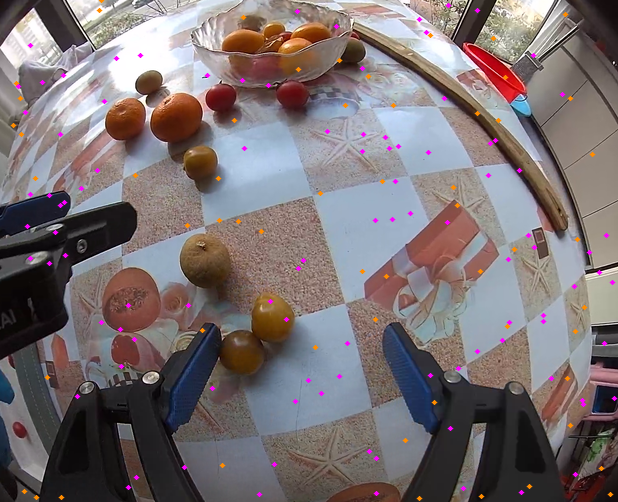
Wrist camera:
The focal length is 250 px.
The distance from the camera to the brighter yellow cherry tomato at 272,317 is 0.107m.
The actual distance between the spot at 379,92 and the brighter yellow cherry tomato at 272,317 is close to 0.186m.
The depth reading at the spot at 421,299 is 0.130m.
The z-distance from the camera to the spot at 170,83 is 0.171m.
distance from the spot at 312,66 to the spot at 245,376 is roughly 0.200m
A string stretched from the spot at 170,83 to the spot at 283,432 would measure 0.297m.
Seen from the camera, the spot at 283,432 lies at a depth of 0.111m.
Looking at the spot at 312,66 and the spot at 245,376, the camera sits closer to the spot at 245,376.
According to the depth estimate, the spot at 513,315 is 0.128m from the camera.
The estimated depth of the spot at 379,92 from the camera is 0.168m.
